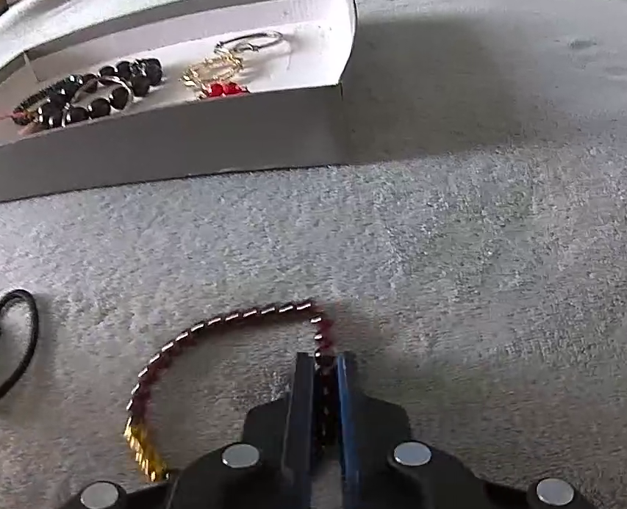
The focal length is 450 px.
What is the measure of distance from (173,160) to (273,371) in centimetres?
10.7

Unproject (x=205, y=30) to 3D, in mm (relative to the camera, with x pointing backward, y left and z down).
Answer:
(-318, 85, -176)

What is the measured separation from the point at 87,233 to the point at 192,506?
150 mm

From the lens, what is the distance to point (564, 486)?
64mm

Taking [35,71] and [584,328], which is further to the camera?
[35,71]

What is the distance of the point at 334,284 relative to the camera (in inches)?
5.67

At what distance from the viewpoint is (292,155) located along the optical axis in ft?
0.60

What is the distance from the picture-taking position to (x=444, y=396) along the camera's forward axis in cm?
11.2

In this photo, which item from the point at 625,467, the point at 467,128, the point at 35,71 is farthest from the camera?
the point at 35,71

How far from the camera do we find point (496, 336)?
12.2 cm

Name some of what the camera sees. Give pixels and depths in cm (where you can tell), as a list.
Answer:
- dark red beaded bracelet (205, 328)
- grey box (151, 160): 18.6 cm

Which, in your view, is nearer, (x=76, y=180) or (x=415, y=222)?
(x=415, y=222)

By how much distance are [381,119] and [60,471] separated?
0.640ft

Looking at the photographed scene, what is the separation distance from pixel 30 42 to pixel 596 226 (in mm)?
674

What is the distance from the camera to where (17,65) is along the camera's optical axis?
1.044 ft

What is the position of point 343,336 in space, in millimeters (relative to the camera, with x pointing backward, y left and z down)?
(-130, -9, 24)

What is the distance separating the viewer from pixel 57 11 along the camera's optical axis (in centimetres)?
59.0

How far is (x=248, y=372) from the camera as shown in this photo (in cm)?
12.6
